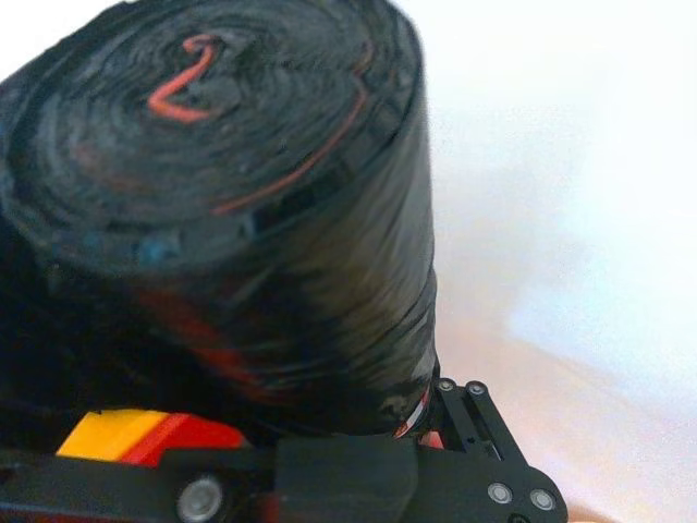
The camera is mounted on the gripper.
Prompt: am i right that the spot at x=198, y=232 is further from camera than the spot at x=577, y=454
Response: no

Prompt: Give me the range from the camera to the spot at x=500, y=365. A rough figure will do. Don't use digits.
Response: nineteen centimetres

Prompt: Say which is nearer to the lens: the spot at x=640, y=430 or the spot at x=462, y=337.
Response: the spot at x=640, y=430

